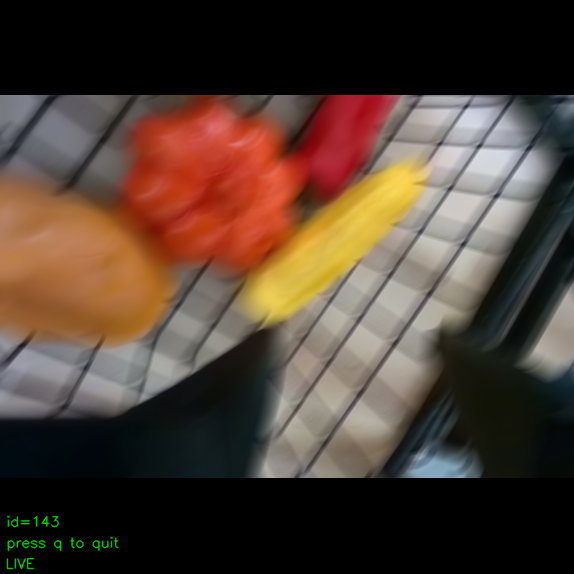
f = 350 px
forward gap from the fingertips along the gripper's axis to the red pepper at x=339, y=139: 106 mm.
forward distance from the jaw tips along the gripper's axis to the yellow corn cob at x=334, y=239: 83 mm.
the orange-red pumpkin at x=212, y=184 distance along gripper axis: 54 mm.
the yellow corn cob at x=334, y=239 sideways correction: 9 mm left.
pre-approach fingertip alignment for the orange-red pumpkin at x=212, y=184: 61 mm left; 44 mm up.
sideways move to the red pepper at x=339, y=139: 7 mm left.
